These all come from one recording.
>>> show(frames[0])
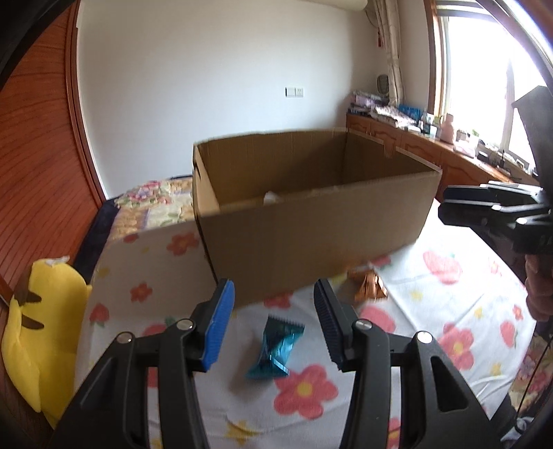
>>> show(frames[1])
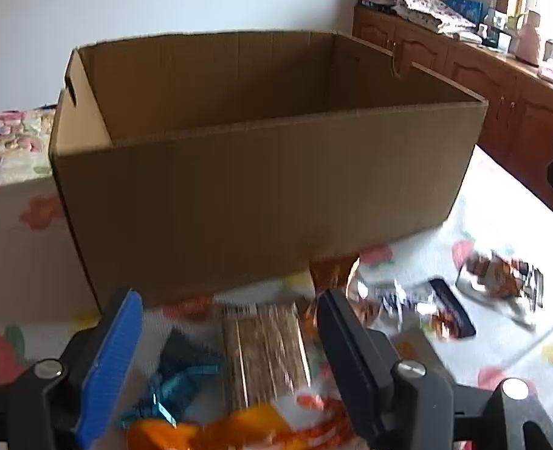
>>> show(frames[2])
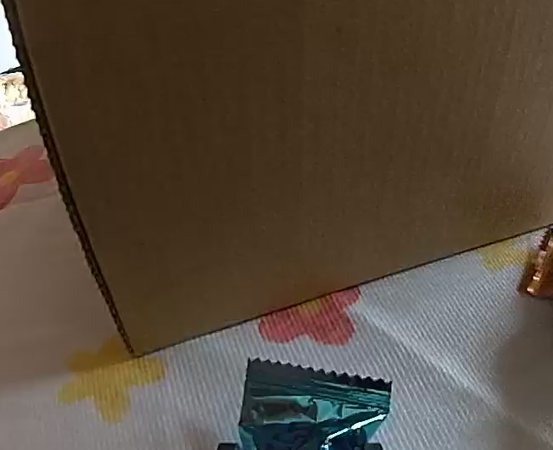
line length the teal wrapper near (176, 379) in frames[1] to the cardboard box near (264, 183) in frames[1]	113 millimetres.
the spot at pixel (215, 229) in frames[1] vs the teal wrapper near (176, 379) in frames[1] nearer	The teal wrapper near (176, 379) in frames[1].
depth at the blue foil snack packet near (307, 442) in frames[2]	109 millimetres.
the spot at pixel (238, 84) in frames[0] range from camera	1479 millimetres.
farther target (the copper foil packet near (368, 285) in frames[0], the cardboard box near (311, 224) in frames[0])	The copper foil packet.
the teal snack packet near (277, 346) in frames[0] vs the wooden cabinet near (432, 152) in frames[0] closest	The teal snack packet.
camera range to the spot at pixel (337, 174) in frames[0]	440 millimetres.
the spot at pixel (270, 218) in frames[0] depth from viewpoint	155 millimetres.
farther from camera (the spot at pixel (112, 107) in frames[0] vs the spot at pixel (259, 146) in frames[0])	The spot at pixel (112, 107) in frames[0].
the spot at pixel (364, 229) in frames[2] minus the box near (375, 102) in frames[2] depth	29 millimetres.
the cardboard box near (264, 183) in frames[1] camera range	199 millimetres.
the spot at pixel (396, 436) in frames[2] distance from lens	126 millimetres.
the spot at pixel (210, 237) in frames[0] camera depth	147 millimetres.
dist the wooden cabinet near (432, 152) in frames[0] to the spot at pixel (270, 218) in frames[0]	1548 millimetres.
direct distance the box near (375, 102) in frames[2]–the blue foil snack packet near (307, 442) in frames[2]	81 millimetres.
